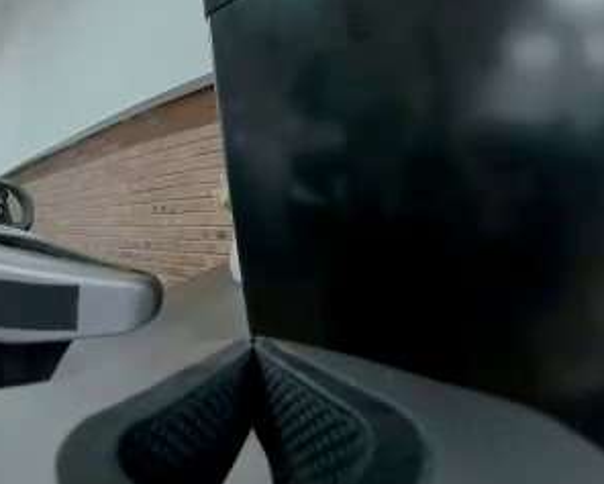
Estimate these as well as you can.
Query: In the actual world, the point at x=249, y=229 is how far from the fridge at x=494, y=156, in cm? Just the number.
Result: 19.1
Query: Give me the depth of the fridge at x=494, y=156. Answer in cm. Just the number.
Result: 17.2
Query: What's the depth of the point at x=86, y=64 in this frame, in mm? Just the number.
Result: 1222
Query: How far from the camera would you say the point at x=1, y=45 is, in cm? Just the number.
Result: 184.6
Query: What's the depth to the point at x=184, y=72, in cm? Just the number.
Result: 96.3
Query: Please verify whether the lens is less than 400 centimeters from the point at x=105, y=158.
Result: Yes.
